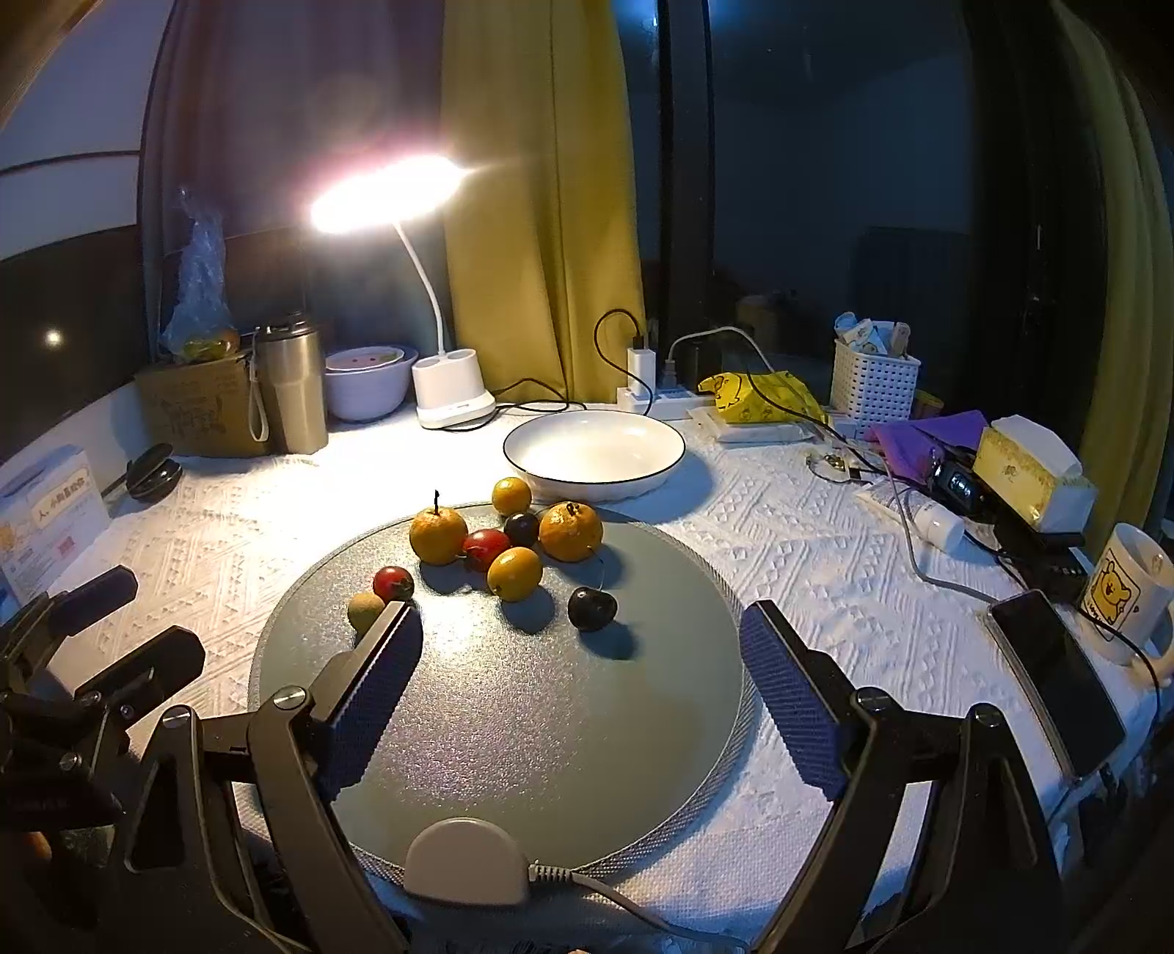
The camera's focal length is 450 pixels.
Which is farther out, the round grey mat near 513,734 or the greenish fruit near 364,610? The greenish fruit
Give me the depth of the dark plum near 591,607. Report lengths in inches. About 9.9 in
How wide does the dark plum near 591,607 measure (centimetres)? About 2.9 cm
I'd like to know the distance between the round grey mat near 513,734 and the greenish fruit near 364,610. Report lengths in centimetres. About 11.6 cm
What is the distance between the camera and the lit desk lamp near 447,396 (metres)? About 0.578 m
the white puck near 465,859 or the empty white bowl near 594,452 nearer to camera The white puck
